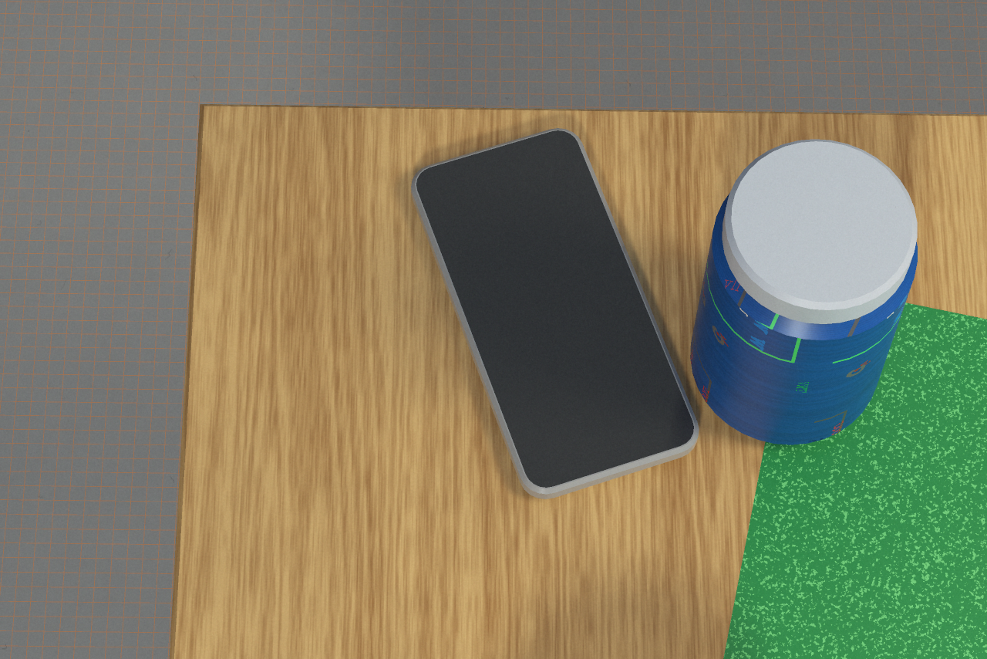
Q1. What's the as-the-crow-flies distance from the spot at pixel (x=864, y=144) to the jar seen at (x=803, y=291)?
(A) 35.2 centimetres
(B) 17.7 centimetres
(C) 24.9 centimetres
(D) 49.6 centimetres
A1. (B) 17.7 centimetres

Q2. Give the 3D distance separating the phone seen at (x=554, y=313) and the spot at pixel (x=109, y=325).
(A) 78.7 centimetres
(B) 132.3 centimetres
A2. (A) 78.7 centimetres

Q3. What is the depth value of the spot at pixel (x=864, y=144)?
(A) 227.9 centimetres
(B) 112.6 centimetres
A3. (B) 112.6 centimetres

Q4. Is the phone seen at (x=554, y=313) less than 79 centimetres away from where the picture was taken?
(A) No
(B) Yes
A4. (A) No

